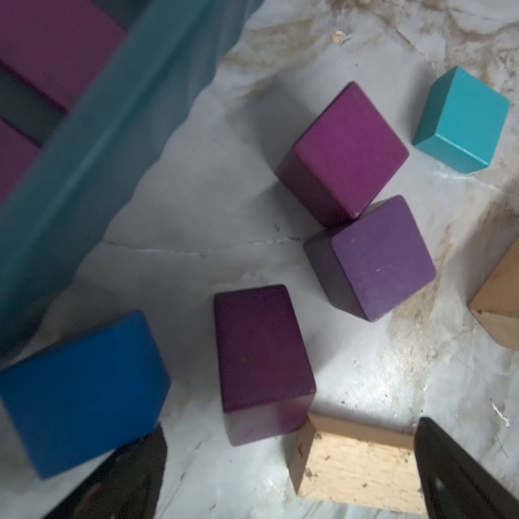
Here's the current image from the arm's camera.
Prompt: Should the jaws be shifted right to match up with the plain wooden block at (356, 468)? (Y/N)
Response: Y.

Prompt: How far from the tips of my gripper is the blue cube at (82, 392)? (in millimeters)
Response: The gap is 61 millimeters.

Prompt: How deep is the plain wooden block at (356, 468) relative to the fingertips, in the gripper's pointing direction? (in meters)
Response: 0.005 meters forward.

